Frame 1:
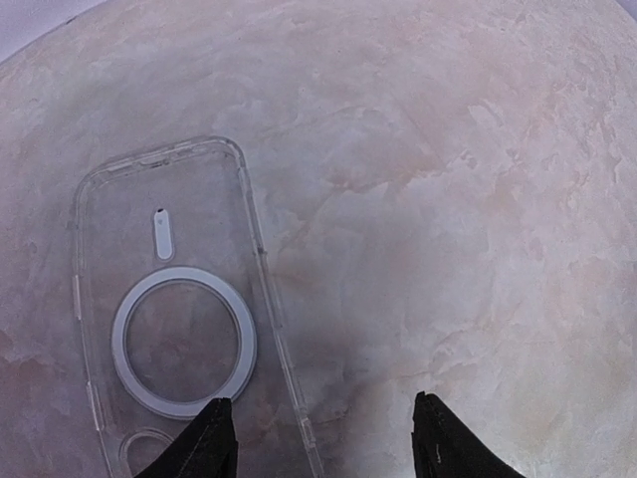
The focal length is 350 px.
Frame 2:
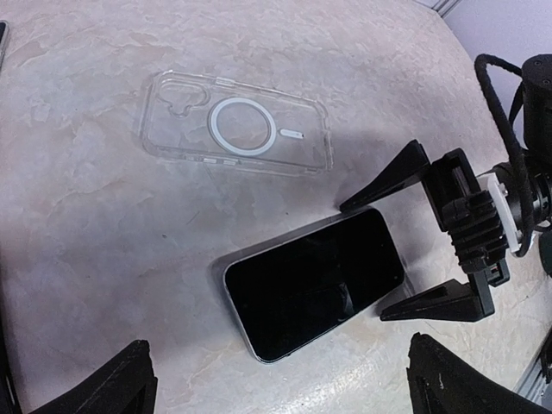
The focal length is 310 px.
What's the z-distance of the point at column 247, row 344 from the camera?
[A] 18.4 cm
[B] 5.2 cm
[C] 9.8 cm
[A] 18.4 cm
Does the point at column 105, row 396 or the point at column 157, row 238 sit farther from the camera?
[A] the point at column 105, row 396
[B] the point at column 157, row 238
[B] the point at column 157, row 238
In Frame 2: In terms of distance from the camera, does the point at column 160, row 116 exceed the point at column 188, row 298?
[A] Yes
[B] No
[A] Yes
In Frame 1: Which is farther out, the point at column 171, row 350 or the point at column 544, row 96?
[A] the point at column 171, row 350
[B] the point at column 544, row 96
[B] the point at column 544, row 96
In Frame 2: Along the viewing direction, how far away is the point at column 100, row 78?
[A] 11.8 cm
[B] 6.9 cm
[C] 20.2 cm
[C] 20.2 cm
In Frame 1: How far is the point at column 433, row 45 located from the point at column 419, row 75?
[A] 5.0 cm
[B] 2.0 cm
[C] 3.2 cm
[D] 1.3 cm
[C] 3.2 cm
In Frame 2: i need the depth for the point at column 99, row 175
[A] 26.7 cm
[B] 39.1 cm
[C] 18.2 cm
[C] 18.2 cm
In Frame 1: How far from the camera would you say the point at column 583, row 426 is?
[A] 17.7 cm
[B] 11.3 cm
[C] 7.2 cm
[B] 11.3 cm
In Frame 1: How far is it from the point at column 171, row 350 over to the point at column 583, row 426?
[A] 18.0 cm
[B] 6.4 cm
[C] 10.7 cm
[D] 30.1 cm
[A] 18.0 cm
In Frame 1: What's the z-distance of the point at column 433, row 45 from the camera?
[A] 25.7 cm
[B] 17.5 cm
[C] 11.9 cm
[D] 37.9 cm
[B] 17.5 cm
